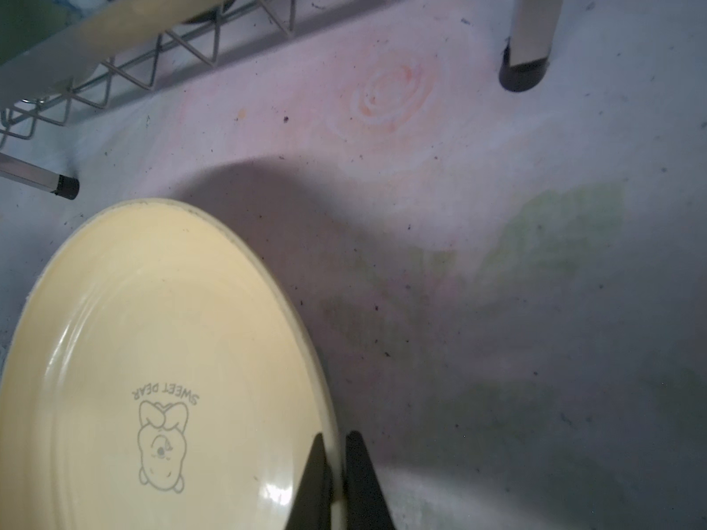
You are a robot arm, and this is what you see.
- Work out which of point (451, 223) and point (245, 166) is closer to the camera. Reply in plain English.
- Point (451, 223) is closer.
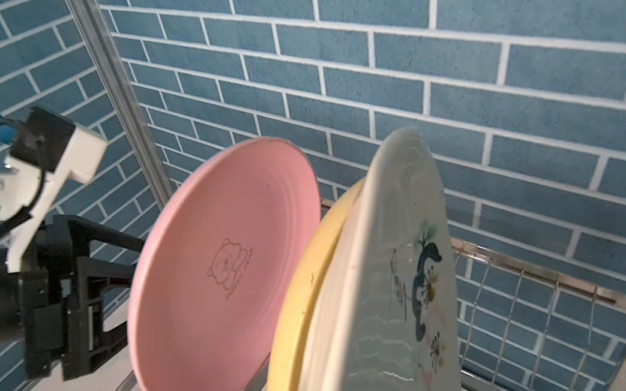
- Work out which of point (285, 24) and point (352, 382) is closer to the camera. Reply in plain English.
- Point (352, 382) is closer.
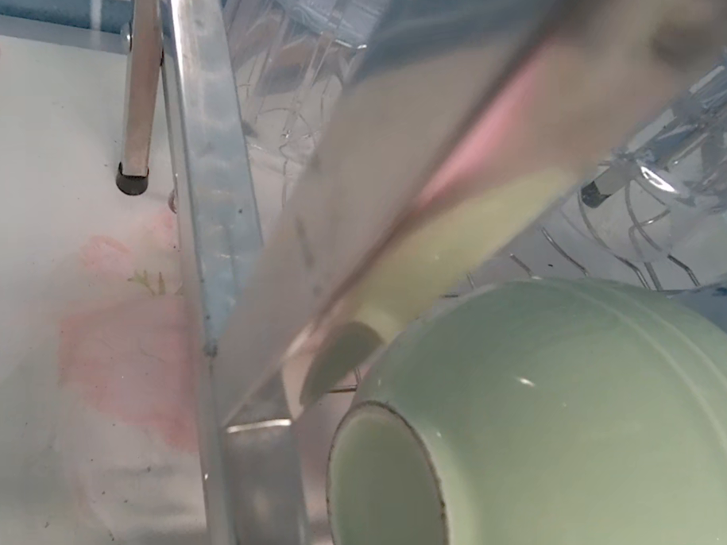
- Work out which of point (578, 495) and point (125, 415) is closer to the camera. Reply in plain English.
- Point (578, 495) is closer.
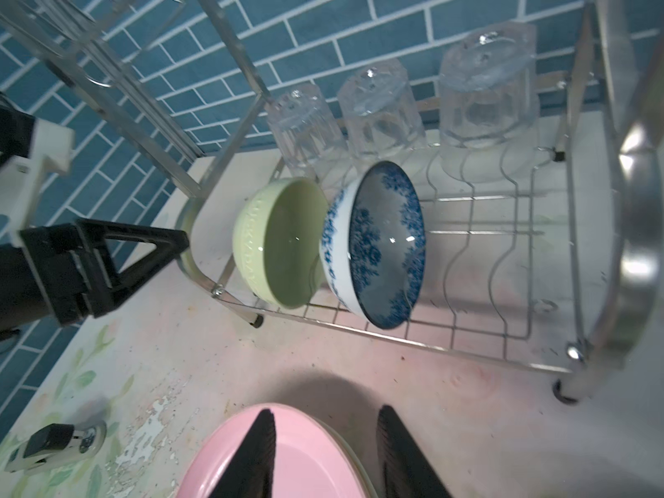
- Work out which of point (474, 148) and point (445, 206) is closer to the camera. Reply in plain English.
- Point (474, 148) is closer.
